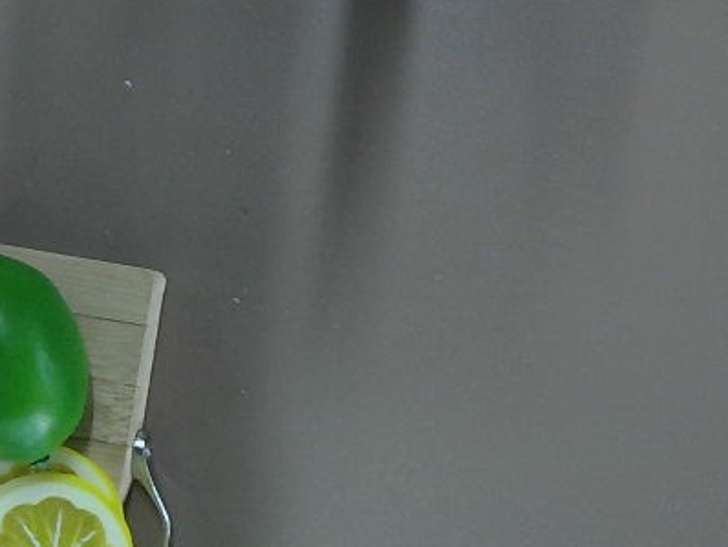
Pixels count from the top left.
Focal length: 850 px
How far do you reckon the point at (712, 308) is from the point at (447, 438)? Answer in inches. Number only. 4.5
What is the depth value of the point at (683, 375)? Answer in inches. Number only. 12.9
Say whether the point at (196, 253) is located less than 7 inches from the camera that shot this. Reply YES or NO. NO
Depth reading at the point at (622, 86)? Answer in inches. Number only. 13.1
What's the depth of the point at (712, 308) in this frame? Answer in inches. Number only. 13.0
Work out how far the point at (447, 438) is from the camera's viewpoint. Answer in inches. Number only. 12.7
what depth is the point at (481, 63) at
Answer in inches. Number only. 13.0
